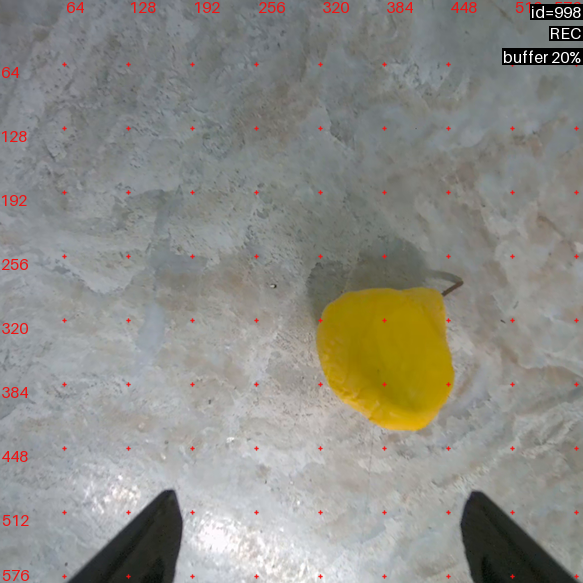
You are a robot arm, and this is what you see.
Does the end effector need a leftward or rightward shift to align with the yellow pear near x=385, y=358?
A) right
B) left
A
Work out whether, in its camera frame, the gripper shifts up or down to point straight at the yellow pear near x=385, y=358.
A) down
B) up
B
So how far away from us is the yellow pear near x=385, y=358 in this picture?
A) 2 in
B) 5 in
B
